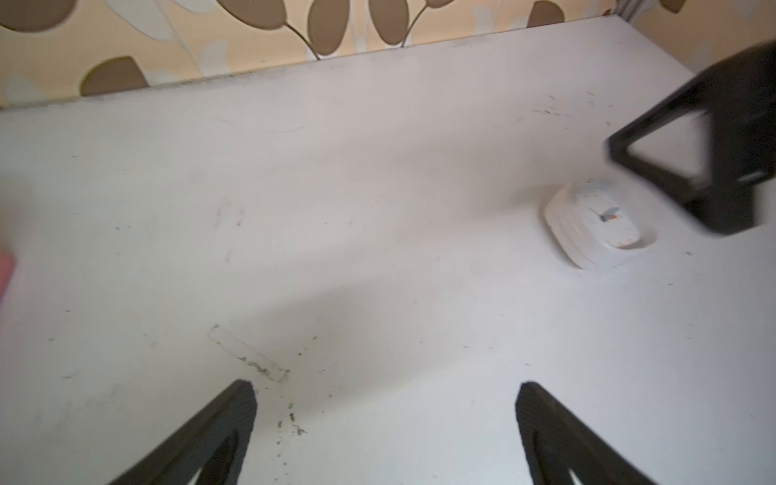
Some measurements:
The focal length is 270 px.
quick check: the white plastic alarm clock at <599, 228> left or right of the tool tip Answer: right
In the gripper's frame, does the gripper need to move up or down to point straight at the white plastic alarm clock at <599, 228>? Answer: down
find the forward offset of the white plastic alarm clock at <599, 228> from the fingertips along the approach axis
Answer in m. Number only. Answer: 0.191
